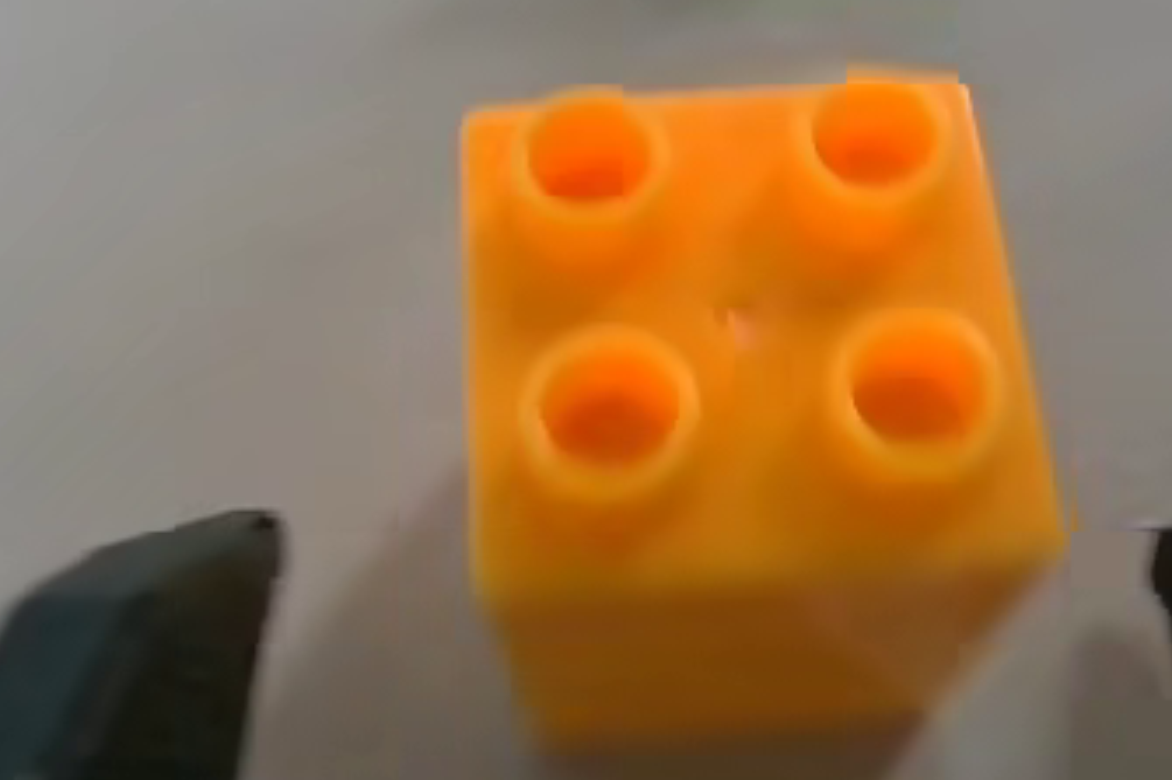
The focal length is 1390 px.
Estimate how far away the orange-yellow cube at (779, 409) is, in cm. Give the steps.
Physical size: about 3.4 cm
Opposite edges: (468, 429), (1034, 393)
Size in the image = sqrt((1034 - 468)^2 + (429 - 393)^2) = 567 px
Depth = focal length * physical size / size in the image = 1390 * 3.4 / 567 = 8.3 cm
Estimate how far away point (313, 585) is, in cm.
11.2
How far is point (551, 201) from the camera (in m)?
0.084
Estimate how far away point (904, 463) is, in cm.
7.7
